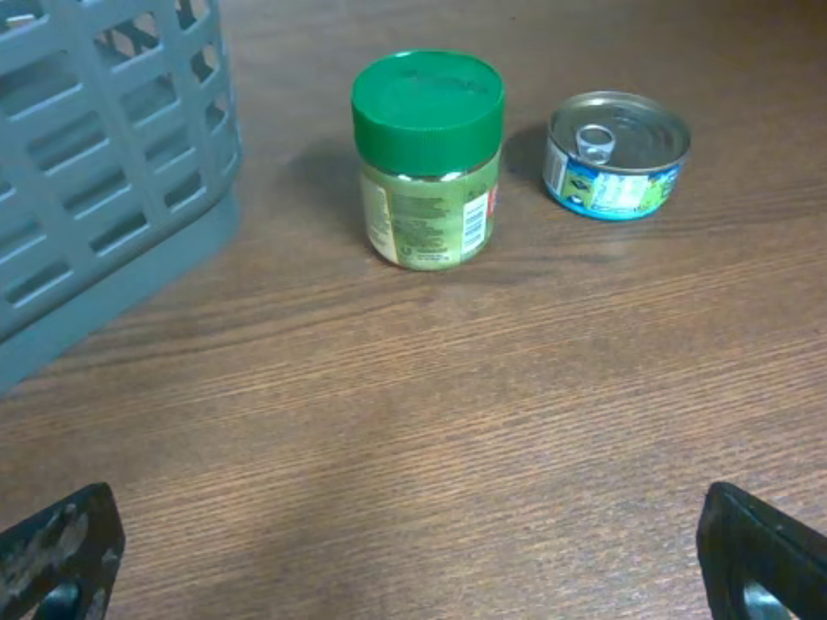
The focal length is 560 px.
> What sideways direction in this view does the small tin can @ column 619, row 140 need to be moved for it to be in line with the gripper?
Left
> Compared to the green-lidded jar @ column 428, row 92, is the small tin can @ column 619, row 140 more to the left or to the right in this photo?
Right
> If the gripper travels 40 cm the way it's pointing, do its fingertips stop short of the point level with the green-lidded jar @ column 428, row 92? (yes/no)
No
